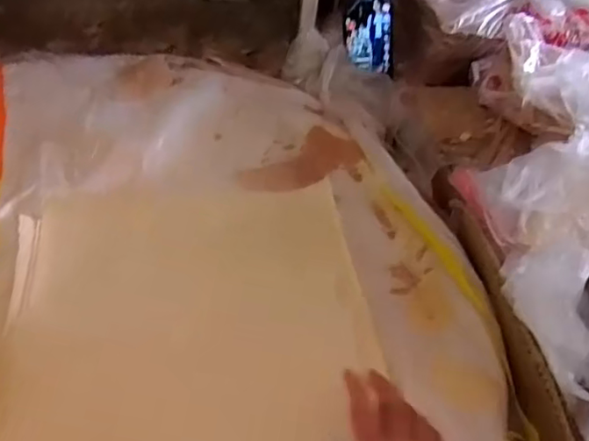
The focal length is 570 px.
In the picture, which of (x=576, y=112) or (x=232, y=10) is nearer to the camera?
(x=576, y=112)

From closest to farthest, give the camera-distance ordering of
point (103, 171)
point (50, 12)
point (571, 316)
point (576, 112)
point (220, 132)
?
point (571, 316), point (576, 112), point (103, 171), point (220, 132), point (50, 12)

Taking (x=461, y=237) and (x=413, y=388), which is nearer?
(x=413, y=388)

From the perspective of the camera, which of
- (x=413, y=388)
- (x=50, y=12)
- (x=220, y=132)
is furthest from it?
(x=50, y=12)

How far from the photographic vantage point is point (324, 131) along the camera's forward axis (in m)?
0.807

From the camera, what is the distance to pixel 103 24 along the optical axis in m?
1.072

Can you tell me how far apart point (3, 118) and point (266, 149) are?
1.137ft

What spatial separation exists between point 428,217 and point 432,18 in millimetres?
332

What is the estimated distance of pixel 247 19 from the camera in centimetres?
112.0

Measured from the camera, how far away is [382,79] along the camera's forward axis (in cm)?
88.4

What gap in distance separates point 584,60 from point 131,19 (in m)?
0.816

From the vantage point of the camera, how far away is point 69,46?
1002mm

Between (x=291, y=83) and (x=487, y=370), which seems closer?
(x=487, y=370)

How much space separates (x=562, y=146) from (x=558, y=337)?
0.220 meters

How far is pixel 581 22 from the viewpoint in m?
0.879

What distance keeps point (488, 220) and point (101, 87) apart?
0.549m

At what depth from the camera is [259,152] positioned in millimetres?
782

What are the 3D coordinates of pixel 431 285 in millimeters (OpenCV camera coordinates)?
(151, 72, 634)

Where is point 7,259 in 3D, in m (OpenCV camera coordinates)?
(-0.287, 0.040, 0.570)

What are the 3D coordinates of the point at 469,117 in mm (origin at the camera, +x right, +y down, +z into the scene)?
(243, -144, 802)

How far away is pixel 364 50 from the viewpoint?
0.891 metres

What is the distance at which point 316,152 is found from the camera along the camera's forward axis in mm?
790

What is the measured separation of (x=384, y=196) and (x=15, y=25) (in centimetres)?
75.4
